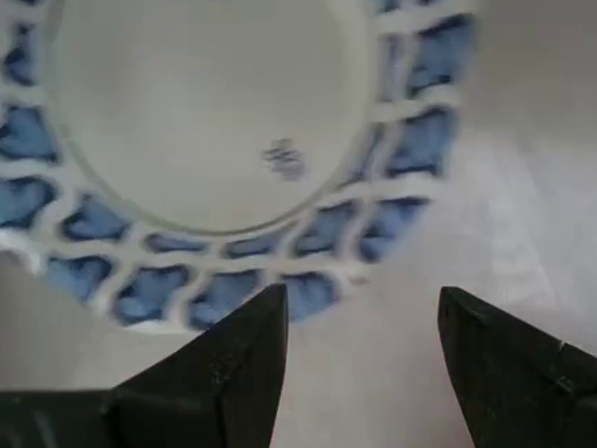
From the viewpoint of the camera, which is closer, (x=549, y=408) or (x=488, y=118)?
(x=549, y=408)

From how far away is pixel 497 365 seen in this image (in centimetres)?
7.3

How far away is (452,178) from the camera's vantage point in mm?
186

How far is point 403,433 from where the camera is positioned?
19.5 cm

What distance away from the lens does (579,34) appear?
175 millimetres

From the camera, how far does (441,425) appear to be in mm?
192

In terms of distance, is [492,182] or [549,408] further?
[492,182]

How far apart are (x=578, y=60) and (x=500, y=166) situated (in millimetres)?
52

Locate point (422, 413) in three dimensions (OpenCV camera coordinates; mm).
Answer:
(56, 84, 193)

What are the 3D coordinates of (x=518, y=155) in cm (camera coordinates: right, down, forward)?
(9.3, -2.9, 18.1)

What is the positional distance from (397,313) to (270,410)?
118 millimetres

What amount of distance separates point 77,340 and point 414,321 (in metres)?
0.159

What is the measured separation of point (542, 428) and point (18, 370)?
0.753 feet

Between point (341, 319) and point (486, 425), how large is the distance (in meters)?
0.120

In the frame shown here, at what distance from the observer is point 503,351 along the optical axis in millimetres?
71

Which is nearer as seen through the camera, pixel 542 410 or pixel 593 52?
pixel 542 410

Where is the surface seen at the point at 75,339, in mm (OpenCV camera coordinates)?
(-106, 55, 215)

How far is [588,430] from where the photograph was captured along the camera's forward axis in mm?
52

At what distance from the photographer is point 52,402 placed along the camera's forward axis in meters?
0.036

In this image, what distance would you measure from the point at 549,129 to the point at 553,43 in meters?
0.035

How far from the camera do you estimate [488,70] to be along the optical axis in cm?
18.1
